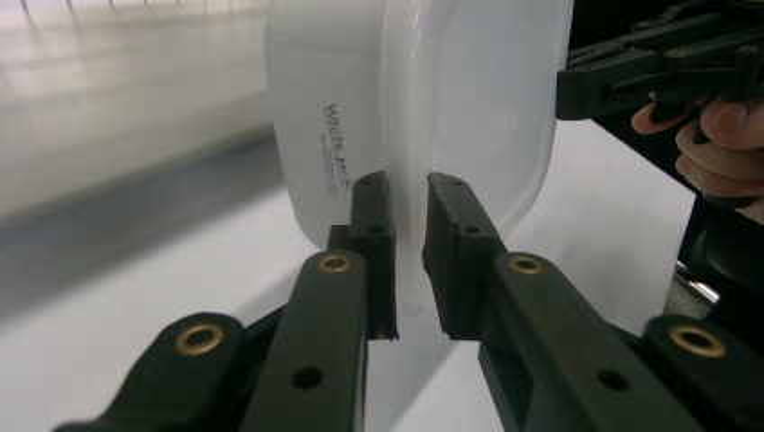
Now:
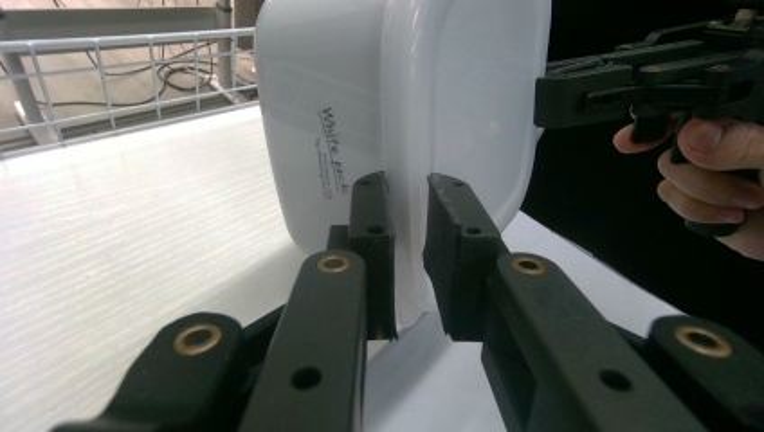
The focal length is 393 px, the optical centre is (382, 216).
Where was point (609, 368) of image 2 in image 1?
on the gripper
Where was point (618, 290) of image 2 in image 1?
[592, 133]
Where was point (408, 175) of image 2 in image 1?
moved
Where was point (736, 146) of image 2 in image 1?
moved
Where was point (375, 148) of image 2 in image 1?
moved
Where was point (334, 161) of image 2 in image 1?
moved
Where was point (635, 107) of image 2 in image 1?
moved
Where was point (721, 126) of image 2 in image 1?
moved
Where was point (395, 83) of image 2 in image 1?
moved
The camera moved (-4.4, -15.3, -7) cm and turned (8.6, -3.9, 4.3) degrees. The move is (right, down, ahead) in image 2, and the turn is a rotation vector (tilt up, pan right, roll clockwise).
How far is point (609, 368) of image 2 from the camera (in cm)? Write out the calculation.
Match in image 1: it moves with the camera, so can't triangulate
Depth by eye ≈ 5.2 cm
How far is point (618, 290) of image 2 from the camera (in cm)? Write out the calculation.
Match in image 1: (592, 133)
Lens distortion: small
Corrected for the turn = (592, 133) rotated by (-8.6, 3.9, -4.3) degrees = (617, 174)
Parallax in y = 174 - 290 = -116 px
Pixels from centre = 174 - 216 = -42 px
Depth = (focal length * move down - pixels from centre * move ahead) / parallax = (393 * (-15.3) - (-42) * (-7)) / (-116) = (-6012.9 - 294) / (-116) = -6306.9 / (-116) = 54.4 cm
